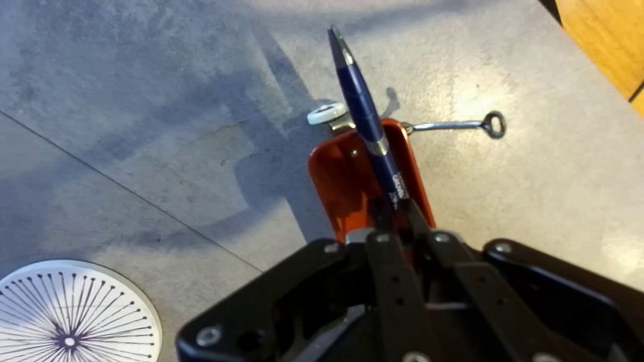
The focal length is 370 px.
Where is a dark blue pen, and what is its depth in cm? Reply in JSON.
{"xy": [356, 93], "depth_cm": 15.1}
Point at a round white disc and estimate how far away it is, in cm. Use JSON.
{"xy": [79, 315], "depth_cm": 21.8}
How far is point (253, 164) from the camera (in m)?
0.210
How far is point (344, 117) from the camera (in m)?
0.191
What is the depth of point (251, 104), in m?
0.200
